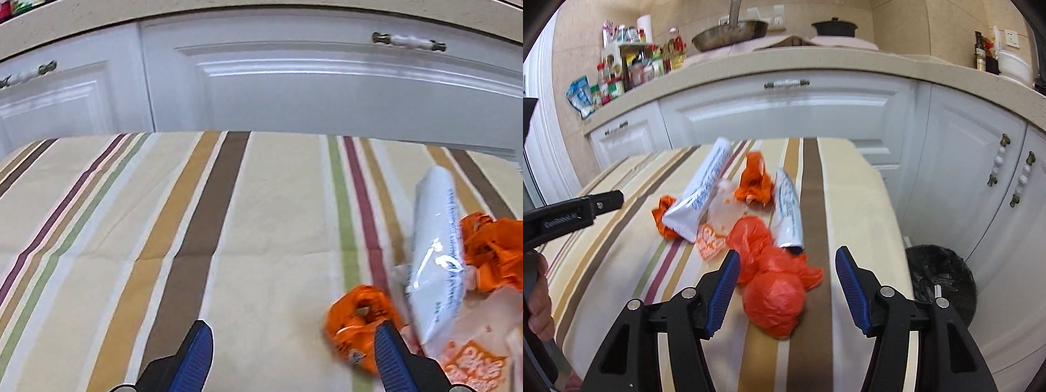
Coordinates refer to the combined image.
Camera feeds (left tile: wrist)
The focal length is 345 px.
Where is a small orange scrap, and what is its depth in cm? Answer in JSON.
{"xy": [358, 322], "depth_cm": 18.2}
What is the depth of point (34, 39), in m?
0.333
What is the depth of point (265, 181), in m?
0.333
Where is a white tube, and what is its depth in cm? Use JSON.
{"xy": [438, 262], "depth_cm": 18.7}
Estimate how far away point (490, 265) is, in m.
0.211
